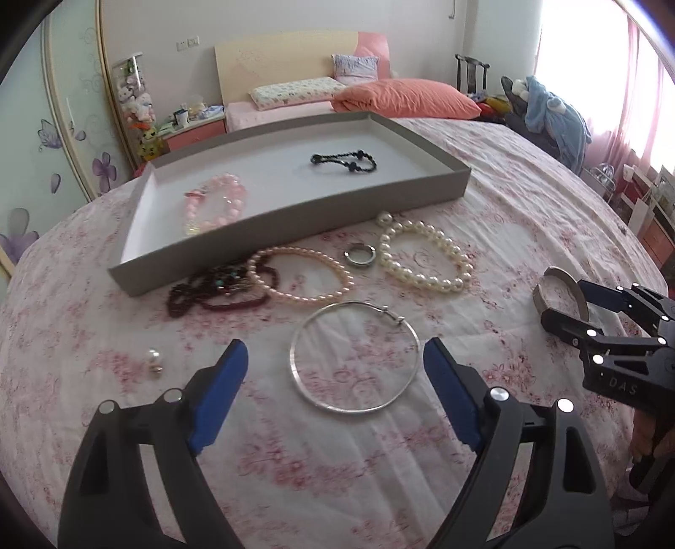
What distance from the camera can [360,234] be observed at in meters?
0.20

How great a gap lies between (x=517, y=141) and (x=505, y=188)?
312mm

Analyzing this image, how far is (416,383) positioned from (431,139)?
0.36 m

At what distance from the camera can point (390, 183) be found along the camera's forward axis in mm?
186

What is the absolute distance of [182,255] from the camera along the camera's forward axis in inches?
6.12

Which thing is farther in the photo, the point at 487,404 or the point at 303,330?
the point at 303,330

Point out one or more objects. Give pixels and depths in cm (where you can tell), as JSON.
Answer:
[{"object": "black bracelet", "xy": [344, 161]}, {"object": "white pearl bracelet", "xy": [426, 257]}, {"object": "pink pearl bracelet", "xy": [302, 275]}, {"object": "grey tray", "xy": [295, 207], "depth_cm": 16.9}, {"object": "small earring", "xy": [154, 359], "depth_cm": 12.5}, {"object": "dark red bead string", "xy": [210, 291]}]

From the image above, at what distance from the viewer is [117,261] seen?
0.15 metres

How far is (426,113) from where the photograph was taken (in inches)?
40.26

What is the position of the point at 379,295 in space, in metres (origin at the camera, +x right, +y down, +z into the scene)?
(0.027, 0.013, 0.165)

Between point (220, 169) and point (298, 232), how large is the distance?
17.5cm

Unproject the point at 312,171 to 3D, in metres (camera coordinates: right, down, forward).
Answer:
(-0.026, -0.112, 0.262)

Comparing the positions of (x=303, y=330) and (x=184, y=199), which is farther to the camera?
(x=184, y=199)

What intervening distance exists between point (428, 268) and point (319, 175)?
152 mm

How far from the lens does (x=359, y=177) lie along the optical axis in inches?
10.03

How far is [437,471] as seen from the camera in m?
0.10

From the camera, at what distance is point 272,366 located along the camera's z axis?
0.441 ft
